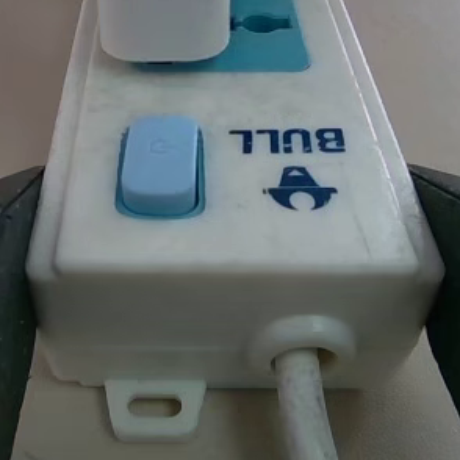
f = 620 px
> Give the 3D distance separating the pale blue end switch at (157, 180) and the power strip at (304, 251). (in millimetres) Digits only.
22
> What does the pale blue end switch at (157, 180) measure across? (in millimetres) Digits only.
11
> How far into the scene is the pale blue end switch at (157, 180), counting from the camera? (in millimetres) Digits only.
88
> Tell me the distance from the viewpoint to the power strip at (304, 251). (in millimetres) Digits only.
82
